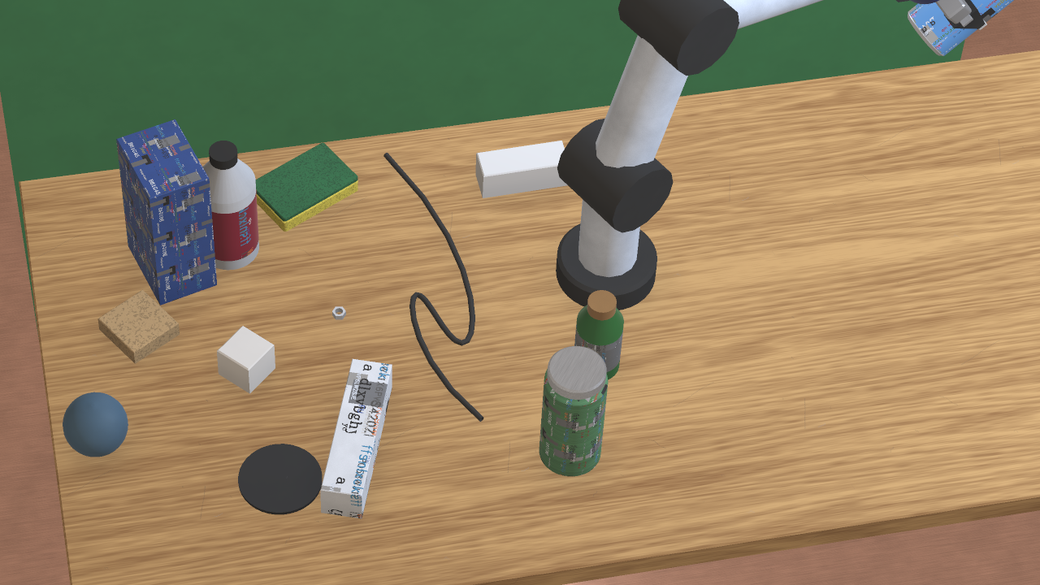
Depth check: which is nearer the camera, the surface at 982,563 or the ball at 95,424? Answer: The ball at 95,424 is nearer the lens.
Depth check: which is nearer the camera, the surface at 587,99 or the coaster at 279,478? Answer: The coaster at 279,478 is nearer the lens.
Report the depth value at the surface at 586,430. Measure in m. Answer: I'd say 2.85 meters.
Not the pixel distance, the real one: how far is the box at 167,211 from the coaster at 279,478 in m? Answer: Close to 0.30 meters.
What distance is the box at 167,211 from the camera at in m? Answer: The camera is 2.93 meters from the box at 167,211.
Let me know the depth of the surface at 607,260. Measure in m. Answer: That's 3.02 meters.
Estimate the true distance between the surface at 982,563 and the surface at 607,260. Measure in m. Answer: About 1.15 meters, straight-line.
Please report the distance between the lens and the surface at 309,214. Measure in m. Answer: Maybe 3.12 meters.
